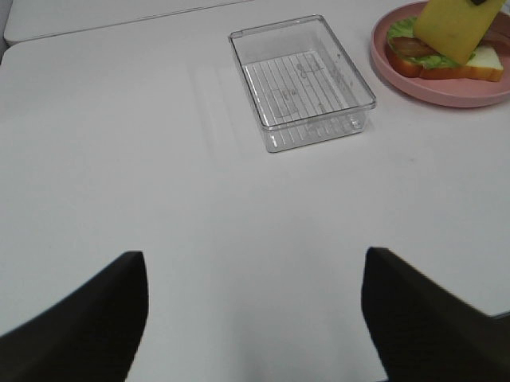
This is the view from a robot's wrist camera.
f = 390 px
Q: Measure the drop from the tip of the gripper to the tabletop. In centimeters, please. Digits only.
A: 23.8
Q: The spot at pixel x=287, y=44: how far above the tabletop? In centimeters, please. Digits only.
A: 1.7
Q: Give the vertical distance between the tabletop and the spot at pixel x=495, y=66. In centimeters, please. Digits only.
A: 2.3
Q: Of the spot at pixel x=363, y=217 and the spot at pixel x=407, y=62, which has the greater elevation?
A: spot at pixel x=407, y=62
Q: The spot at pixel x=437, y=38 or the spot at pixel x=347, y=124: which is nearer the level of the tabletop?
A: spot at pixel x=347, y=124
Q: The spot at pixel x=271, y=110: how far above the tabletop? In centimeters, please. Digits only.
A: 0.0
